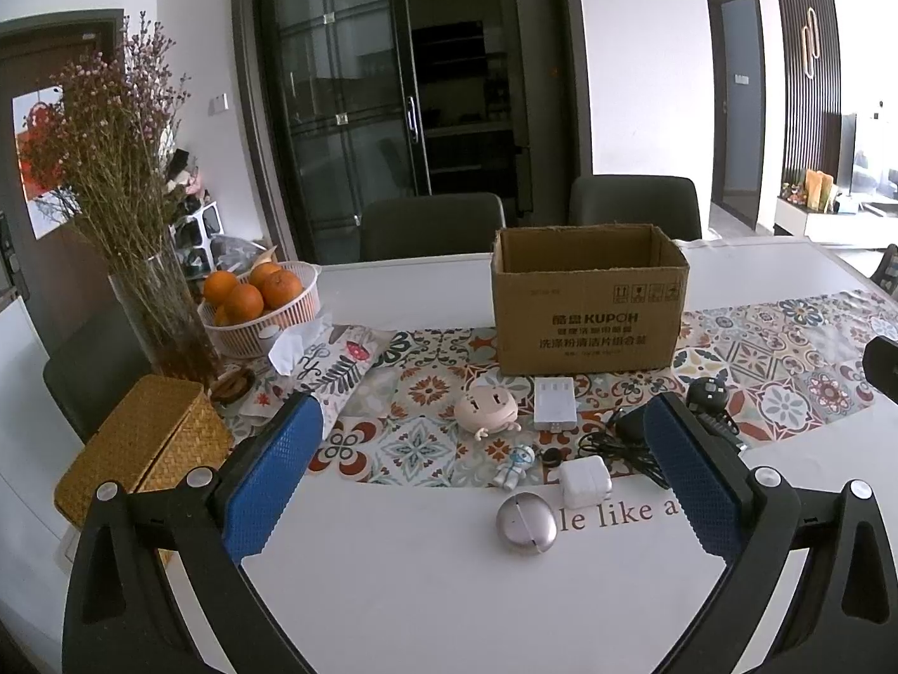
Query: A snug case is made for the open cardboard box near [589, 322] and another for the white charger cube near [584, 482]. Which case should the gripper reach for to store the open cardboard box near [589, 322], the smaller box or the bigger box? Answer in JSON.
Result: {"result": "the bigger box"}
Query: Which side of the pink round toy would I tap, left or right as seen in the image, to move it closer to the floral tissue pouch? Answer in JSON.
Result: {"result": "right"}
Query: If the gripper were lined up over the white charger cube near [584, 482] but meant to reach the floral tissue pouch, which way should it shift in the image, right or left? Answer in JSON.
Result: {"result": "left"}
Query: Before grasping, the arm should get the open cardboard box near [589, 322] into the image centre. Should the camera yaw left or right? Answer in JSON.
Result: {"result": "right"}
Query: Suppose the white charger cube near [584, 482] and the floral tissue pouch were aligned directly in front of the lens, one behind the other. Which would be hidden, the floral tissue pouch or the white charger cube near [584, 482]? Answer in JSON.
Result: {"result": "the floral tissue pouch"}
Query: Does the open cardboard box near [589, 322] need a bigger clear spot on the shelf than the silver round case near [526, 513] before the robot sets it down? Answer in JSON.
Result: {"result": "yes"}
